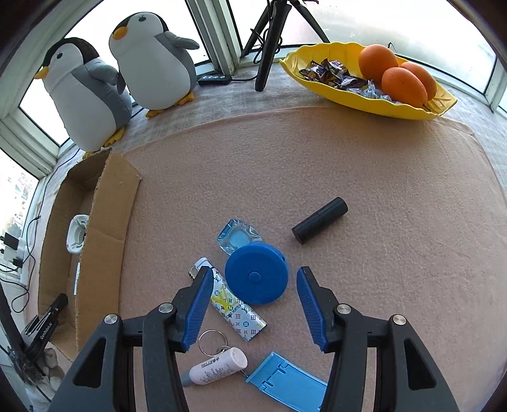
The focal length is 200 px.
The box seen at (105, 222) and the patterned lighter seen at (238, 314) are 16.8 centimeters apart.
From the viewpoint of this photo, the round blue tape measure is 14.3 centimeters away.
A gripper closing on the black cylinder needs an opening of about 1.7 centimeters.
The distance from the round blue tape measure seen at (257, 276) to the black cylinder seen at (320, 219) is 6.9 centimeters.
